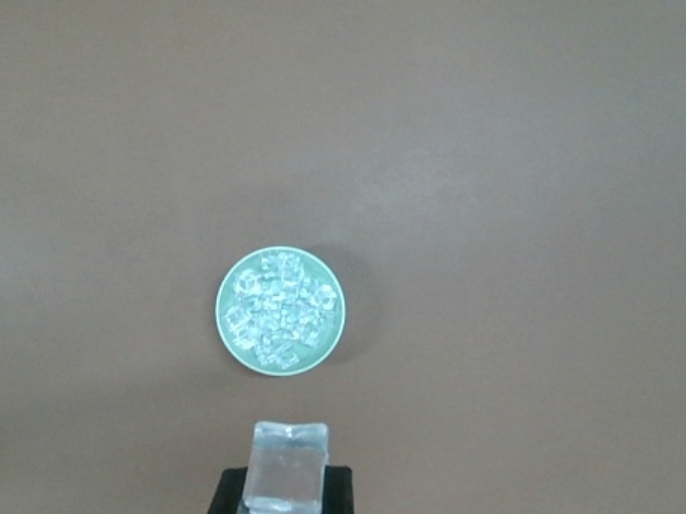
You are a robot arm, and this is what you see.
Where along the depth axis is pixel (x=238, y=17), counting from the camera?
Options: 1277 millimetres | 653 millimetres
653 millimetres
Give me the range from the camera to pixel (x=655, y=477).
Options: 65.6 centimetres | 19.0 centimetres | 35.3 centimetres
65.6 centimetres
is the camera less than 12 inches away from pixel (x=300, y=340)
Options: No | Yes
No
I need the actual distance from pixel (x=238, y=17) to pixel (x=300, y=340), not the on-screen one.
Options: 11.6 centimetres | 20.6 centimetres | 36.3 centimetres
36.3 centimetres
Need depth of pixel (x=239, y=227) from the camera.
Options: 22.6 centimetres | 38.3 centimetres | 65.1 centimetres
65.1 centimetres
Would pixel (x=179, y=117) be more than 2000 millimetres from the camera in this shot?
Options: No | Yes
No
